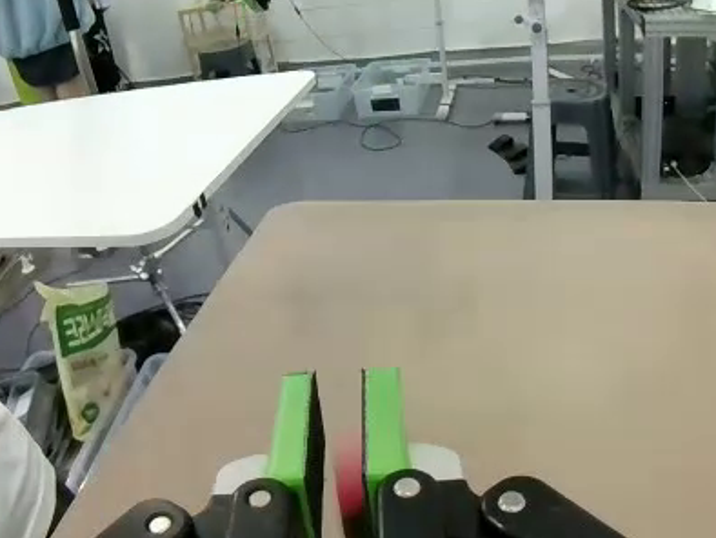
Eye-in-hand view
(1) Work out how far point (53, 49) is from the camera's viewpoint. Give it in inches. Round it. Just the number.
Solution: 87
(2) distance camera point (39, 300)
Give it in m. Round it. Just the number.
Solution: 2.34
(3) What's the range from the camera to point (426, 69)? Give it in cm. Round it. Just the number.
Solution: 360
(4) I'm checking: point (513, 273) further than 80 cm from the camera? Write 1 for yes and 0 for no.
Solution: 0
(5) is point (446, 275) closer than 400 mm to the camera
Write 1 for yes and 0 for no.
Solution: 0
